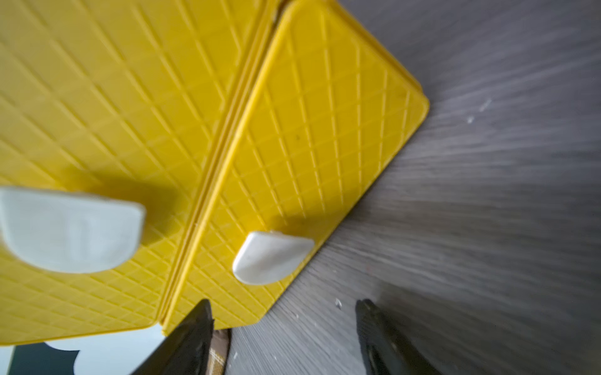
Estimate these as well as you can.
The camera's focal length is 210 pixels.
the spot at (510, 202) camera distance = 0.065 meters.
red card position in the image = Red card not visible.
